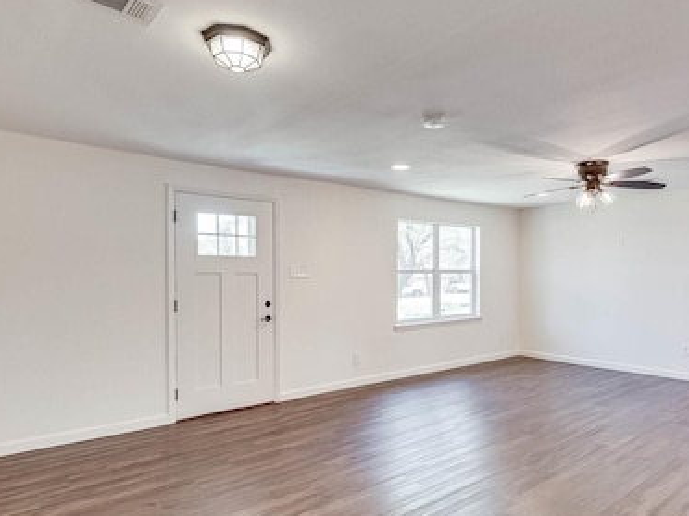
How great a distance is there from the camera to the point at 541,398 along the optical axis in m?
4.90

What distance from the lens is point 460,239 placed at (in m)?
7.00

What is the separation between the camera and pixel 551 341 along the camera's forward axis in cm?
710

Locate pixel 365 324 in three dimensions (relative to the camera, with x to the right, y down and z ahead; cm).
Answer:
(28, 78, 592)

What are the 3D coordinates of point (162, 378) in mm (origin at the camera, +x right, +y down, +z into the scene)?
(-1516, 1047, 4639)

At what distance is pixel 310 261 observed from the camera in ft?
18.1

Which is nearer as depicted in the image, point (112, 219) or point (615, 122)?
point (615, 122)

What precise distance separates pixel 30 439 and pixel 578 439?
13.3 feet

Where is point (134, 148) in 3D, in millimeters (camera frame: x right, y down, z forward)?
(-1607, -846, 4411)

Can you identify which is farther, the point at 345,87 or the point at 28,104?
the point at 28,104

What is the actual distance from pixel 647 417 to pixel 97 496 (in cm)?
420

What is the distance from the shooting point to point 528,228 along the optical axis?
293 inches

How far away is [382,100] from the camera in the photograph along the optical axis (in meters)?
2.99

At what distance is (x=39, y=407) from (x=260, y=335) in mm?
1806

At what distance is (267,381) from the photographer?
521cm

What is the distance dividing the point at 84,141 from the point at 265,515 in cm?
308

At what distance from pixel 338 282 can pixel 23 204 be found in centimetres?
282

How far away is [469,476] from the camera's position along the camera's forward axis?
310cm

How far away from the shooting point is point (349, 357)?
5782 millimetres

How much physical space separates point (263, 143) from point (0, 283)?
2087 mm

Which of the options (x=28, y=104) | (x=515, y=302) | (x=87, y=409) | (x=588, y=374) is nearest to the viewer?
(x=28, y=104)

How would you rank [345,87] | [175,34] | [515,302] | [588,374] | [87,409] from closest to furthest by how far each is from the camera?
[175,34]
[345,87]
[87,409]
[588,374]
[515,302]

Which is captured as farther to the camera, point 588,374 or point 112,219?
point 588,374
